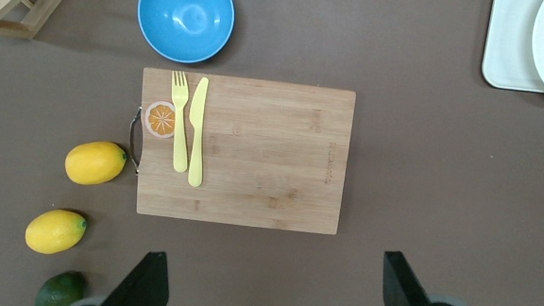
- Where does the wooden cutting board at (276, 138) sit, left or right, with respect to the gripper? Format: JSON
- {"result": "left"}
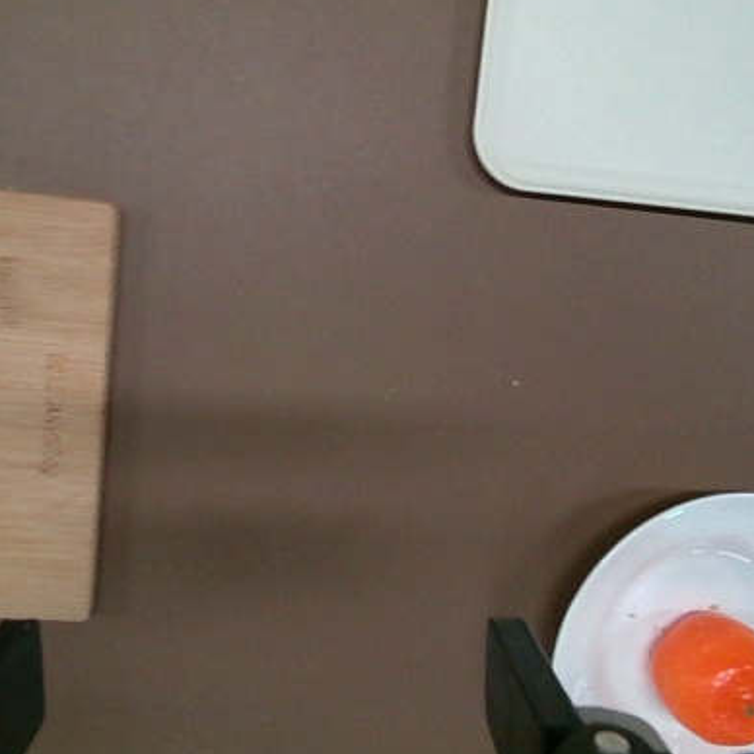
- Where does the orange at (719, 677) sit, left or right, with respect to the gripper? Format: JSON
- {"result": "right"}
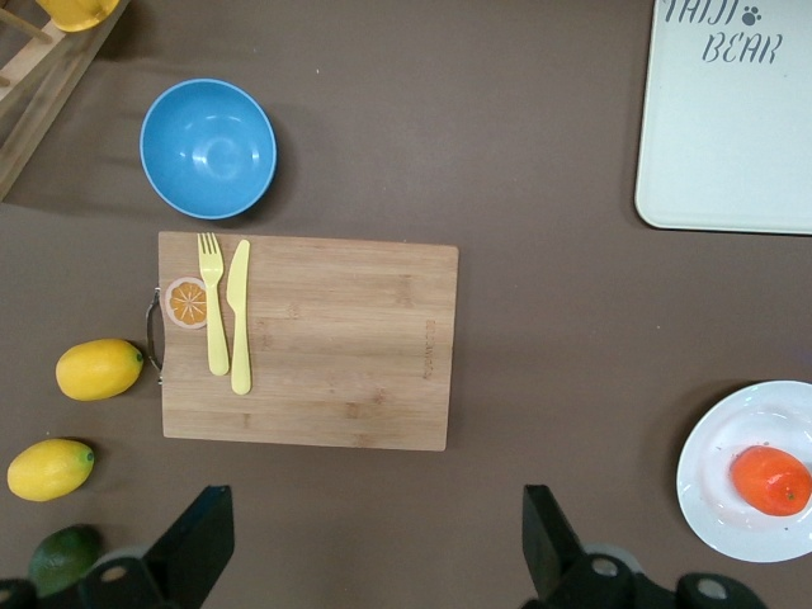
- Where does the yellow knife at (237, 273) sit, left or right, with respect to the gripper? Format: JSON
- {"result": "left"}
